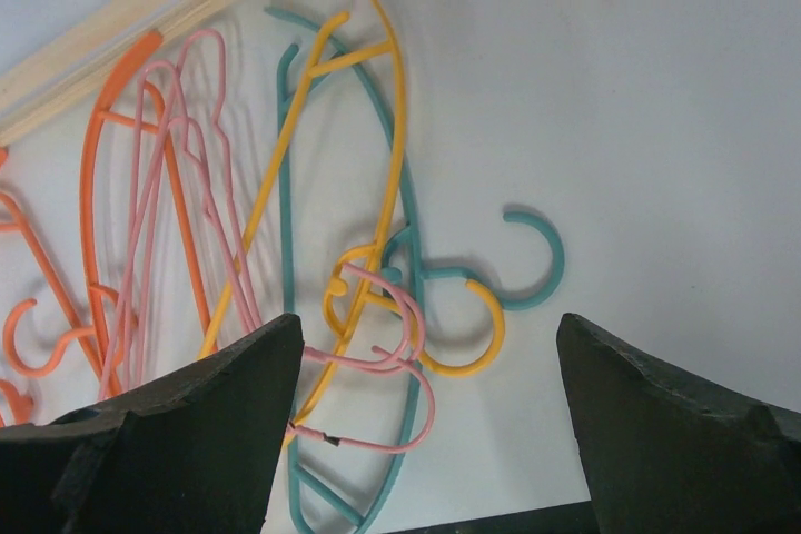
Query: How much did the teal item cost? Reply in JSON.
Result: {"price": null, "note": "can't tell from the photo"}
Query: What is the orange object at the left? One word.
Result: Hanger
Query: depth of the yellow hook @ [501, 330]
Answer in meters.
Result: Approx. 0.279 meters.
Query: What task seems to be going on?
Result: A gripper seems to be picking up or sorting colorful clothes hangers.
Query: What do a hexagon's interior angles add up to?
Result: 720 degrees
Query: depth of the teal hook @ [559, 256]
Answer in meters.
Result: Approx. 0.283 meters.
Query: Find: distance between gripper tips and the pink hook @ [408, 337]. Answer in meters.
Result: Approx. 0.141 meters.
